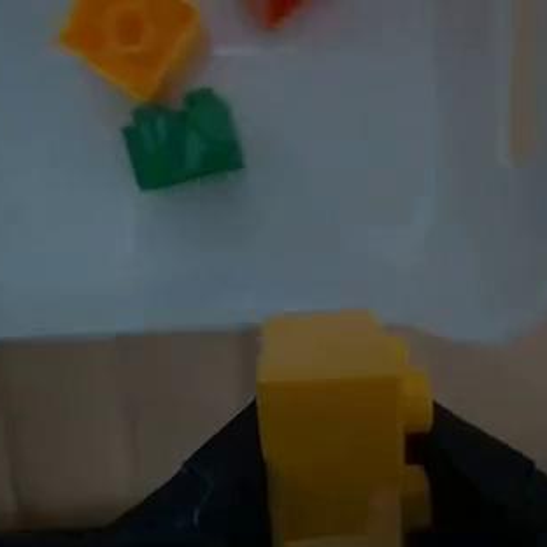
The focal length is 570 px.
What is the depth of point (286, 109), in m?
0.194
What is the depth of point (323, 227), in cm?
20.3
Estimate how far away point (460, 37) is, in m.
0.193
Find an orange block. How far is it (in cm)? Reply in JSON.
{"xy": [134, 35], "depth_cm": 17.5}
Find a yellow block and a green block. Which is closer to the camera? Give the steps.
Yellow block: at (344, 400), depth ~ 7.8 cm
Green block: at (184, 148), depth ~ 18.2 cm
Comparison: 7.8 < 18.2
Answer: yellow block
